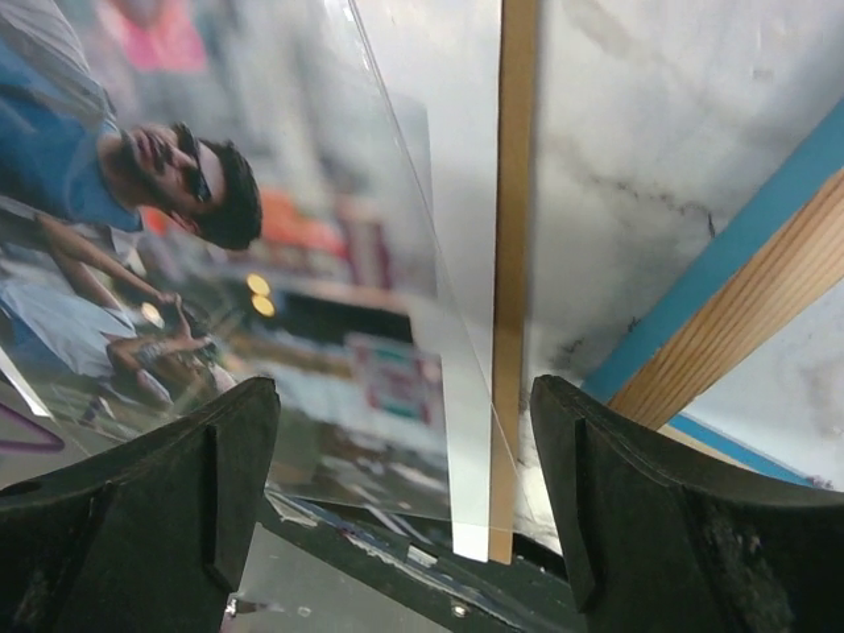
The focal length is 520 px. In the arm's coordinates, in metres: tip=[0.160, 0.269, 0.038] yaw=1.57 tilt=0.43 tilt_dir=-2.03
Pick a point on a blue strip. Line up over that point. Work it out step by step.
Blue strip: pixel (819, 157)
Spot straight below the gripper: (429, 346)
Error right in the picture ≈ 0.079 m
Error up in the picture ≈ 0.071 m
Picture right, in the arm's axes = (cos(yaw), sin(yaw)) = (cos(1.57), sin(1.57)) = (0.001, 1.000)
Picture up, in the arm's axes = (-sin(yaw), cos(yaw)) = (-1.000, 0.001)
Move = error right × picture right + error up × picture up = 0.079 × (0.001, 1.000) + 0.071 × (-1.000, 0.001) = (-0.071, 0.079) m
New position = tip + move = (0.160, 0.269) + (-0.071, 0.079) = (0.089, 0.348) m
Length of the move = √((-0.071)² + 0.079²) = 0.106 m
Lined up already (within 0.02 m)? 0.106 ≥ 0.02, so no
